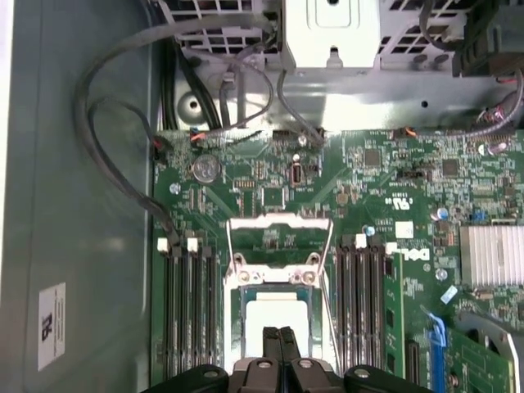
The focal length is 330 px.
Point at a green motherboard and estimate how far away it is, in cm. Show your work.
Position in the image: (397, 192)
Endpoints: (153, 256), (462, 262)
Apparent size = √((462 − 153)² + (262 − 256)²) = 309 px
True size ≈ 22.5 cm
Depth = focal length × true size ÷ apparent size = 330 × 22.5 ÷ 309 = 24.0 cm
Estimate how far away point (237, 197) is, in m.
0.238
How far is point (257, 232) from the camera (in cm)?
23.6
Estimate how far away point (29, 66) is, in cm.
11.9
